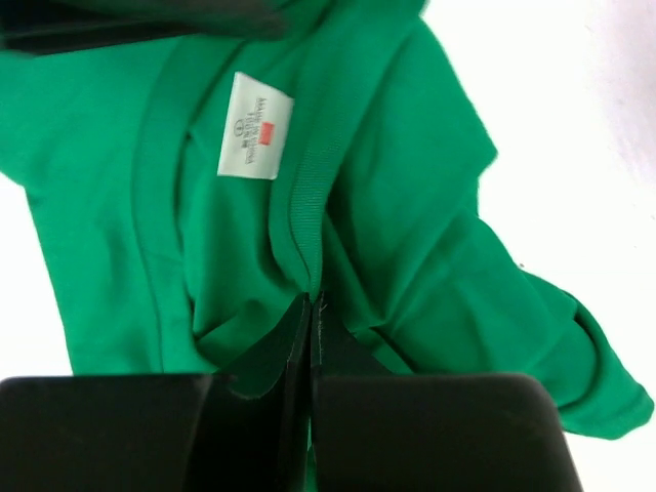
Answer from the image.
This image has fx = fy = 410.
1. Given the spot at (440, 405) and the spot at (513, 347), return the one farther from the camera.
The spot at (513, 347).
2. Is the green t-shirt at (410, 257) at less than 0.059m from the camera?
Nope.
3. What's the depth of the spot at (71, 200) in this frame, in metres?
0.193m.
